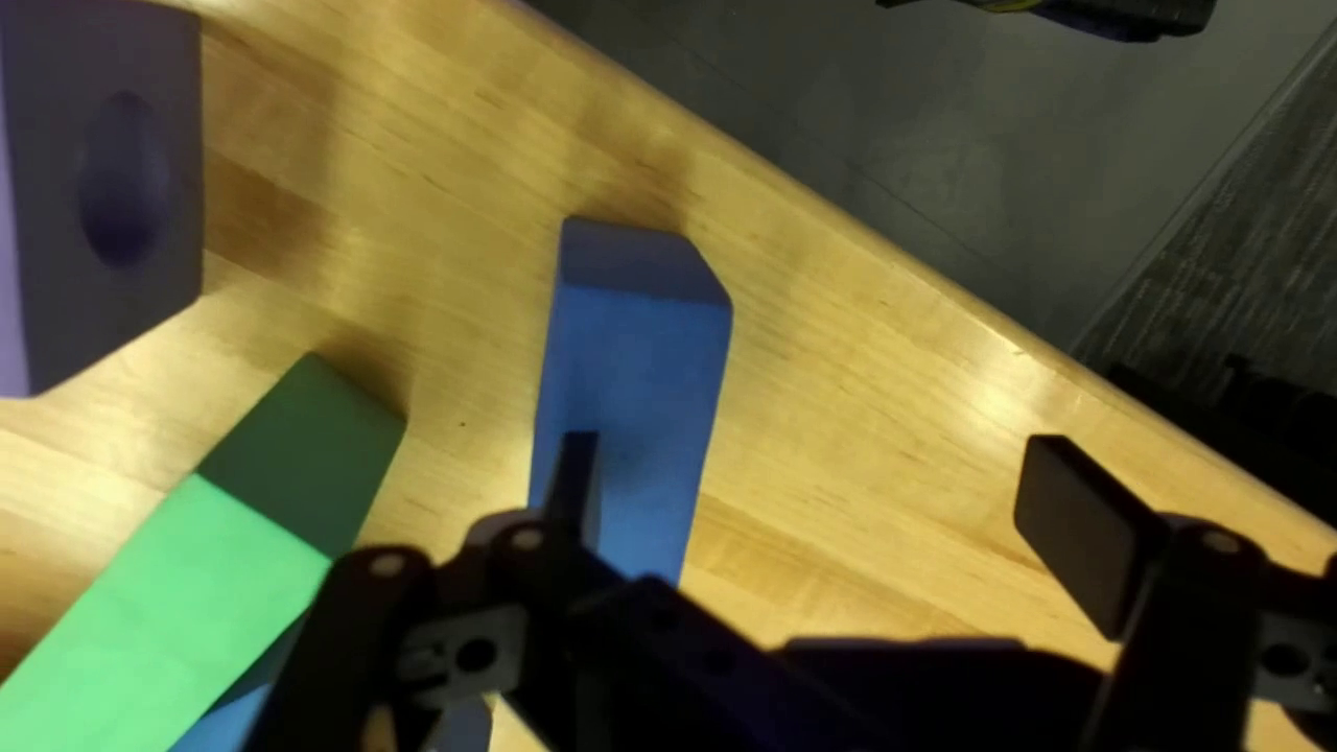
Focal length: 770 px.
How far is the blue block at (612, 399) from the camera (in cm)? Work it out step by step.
Real span ≈ 3.7 cm
Endpoints: (540, 389), (714, 413)
Span in the image = sqrt((714 - 540)^2 + (413 - 389)^2) = 176 px
Distance = focal length * real span / span in the image = 770 * 3.7 / 176 = 16.2 cm
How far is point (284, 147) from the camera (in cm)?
20.4
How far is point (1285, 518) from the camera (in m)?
0.288
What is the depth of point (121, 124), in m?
0.164
